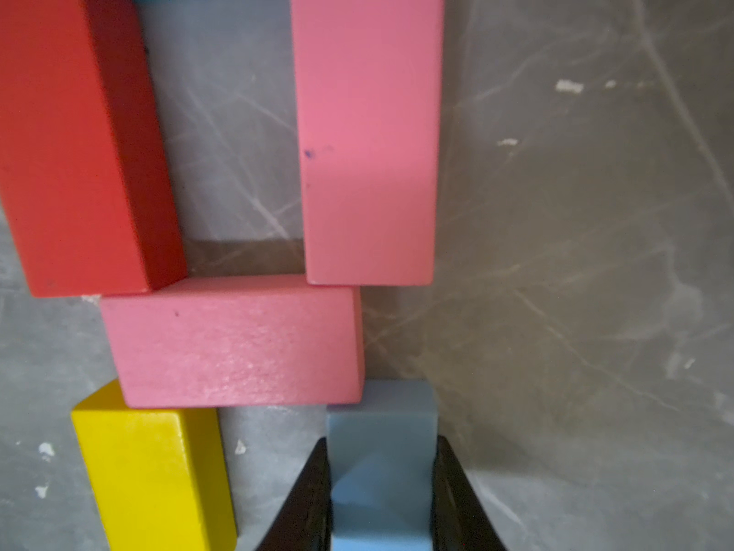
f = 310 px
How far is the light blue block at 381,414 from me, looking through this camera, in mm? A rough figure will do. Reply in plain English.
Somewhere near 78 mm.
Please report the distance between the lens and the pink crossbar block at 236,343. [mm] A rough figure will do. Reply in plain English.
About 77 mm from the camera.
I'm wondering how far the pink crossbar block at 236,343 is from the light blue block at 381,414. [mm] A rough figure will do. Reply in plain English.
I get 40 mm.
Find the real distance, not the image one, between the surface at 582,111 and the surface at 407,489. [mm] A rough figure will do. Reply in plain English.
The distance is about 98 mm.
